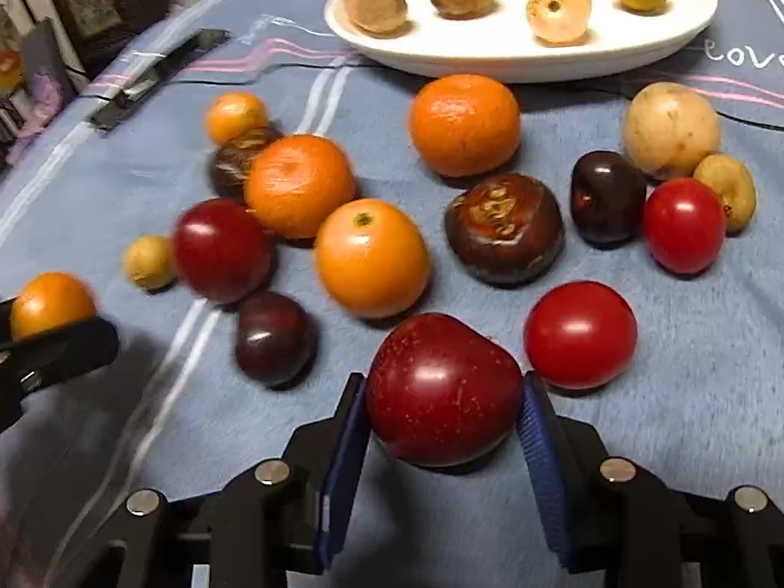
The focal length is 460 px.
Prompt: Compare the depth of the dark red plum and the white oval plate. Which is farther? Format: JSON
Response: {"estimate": "white oval plate"}

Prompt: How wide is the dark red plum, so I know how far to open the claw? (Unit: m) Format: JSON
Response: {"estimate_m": 0.038}

